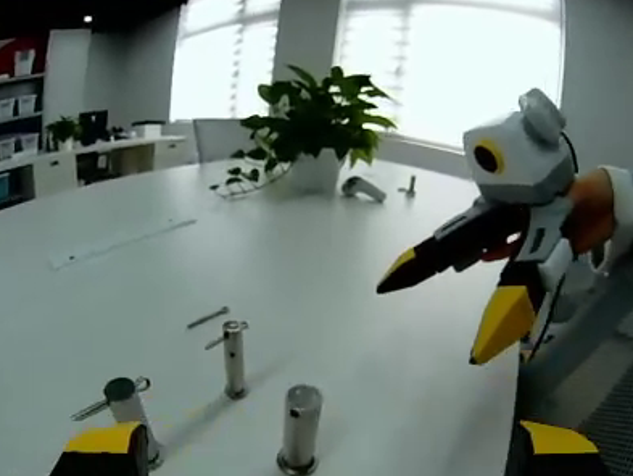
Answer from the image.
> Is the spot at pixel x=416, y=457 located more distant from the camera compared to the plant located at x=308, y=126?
No.
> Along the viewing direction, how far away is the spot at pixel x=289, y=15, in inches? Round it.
About 105 in.
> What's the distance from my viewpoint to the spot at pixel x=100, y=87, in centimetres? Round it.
About 425 cm.
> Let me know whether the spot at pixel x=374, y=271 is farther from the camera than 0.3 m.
Yes.
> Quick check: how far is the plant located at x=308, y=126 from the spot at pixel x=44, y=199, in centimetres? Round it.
About 80 cm.
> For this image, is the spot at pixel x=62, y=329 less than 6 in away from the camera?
No.
